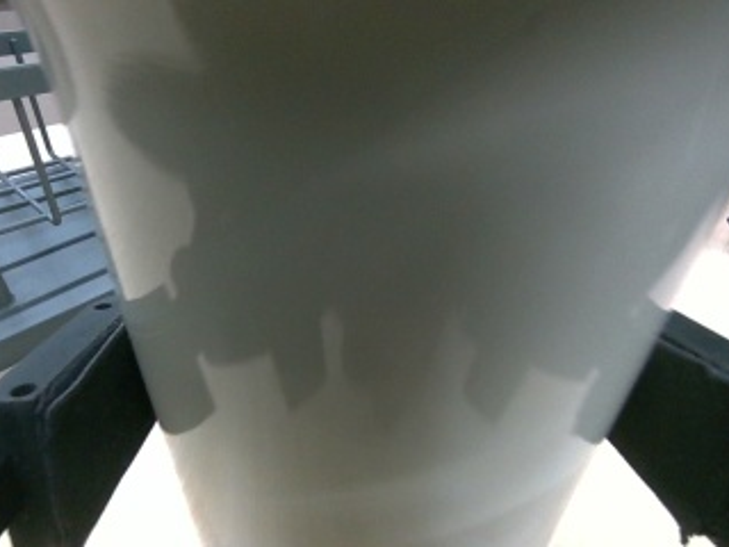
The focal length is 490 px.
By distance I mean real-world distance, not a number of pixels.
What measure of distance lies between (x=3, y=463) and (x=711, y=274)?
29.7cm

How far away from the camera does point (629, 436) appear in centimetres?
8.0

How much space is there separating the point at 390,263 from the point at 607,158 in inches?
0.81

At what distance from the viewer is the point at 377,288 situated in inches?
1.86

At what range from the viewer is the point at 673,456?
73 millimetres

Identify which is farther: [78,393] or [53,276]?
[53,276]

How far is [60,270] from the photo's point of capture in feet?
0.647

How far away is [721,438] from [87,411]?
84 millimetres

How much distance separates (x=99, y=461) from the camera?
6.8 cm

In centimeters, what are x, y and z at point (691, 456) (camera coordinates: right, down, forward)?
(4.5, 2.5, 7.1)

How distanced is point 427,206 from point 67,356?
0.055 m

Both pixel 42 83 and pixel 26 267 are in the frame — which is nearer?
pixel 42 83

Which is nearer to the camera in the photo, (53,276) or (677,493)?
(677,493)

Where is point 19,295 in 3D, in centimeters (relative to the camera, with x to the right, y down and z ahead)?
(-13.6, 0.9, 18.4)

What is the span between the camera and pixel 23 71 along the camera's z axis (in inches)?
5.66

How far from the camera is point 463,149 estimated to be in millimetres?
41

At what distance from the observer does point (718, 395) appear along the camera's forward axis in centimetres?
6.6
